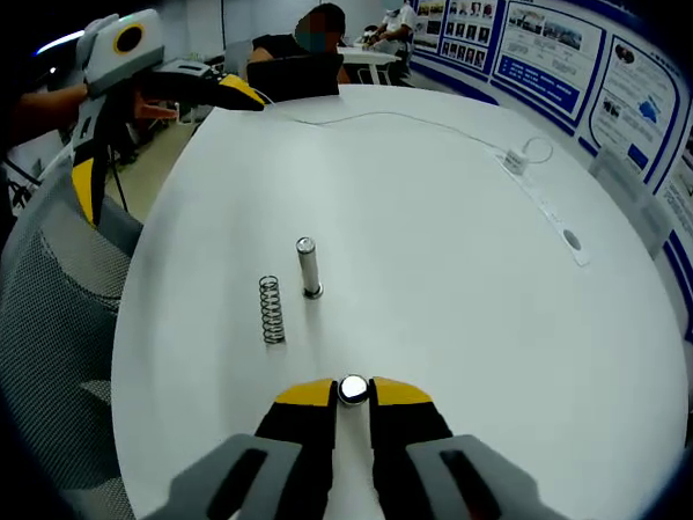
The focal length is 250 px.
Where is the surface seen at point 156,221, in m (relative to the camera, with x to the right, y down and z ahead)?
(-0.241, -0.049, 0.237)

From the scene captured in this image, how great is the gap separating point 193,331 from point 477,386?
0.745 ft

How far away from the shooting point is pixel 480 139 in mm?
416

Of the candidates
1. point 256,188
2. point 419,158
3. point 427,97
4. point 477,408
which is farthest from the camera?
point 427,97

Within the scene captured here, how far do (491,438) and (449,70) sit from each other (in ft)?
12.322

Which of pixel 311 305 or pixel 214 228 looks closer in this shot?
pixel 311 305

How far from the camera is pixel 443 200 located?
10.63 inches

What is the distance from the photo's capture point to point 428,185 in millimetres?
287

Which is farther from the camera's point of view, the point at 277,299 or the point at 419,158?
the point at 419,158

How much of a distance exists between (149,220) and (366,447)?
341mm

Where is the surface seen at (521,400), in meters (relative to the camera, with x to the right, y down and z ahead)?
(0.141, 0.114, 0.135)

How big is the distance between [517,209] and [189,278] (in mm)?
409

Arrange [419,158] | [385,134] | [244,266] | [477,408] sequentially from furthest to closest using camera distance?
[385,134], [419,158], [244,266], [477,408]

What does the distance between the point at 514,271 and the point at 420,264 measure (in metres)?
0.110

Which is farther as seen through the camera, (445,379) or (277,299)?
(277,299)

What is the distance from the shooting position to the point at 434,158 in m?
0.334

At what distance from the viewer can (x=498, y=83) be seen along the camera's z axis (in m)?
1.712

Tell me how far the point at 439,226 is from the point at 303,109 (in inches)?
15.82

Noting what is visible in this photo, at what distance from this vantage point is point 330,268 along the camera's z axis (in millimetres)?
207

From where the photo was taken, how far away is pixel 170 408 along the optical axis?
123 mm

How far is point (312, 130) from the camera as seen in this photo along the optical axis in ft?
1.225

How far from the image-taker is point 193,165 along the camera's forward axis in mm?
314

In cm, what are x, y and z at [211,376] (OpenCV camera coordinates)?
(-10.1, 8.5, 14.5)
